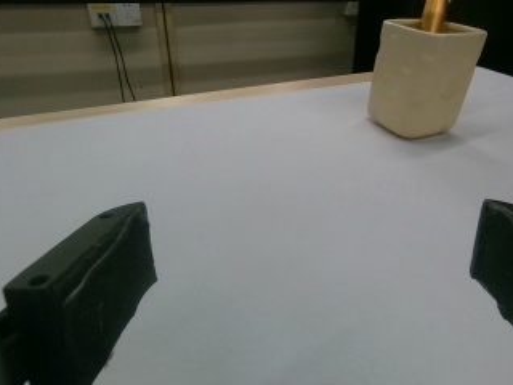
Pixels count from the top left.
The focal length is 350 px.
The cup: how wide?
3.9 in
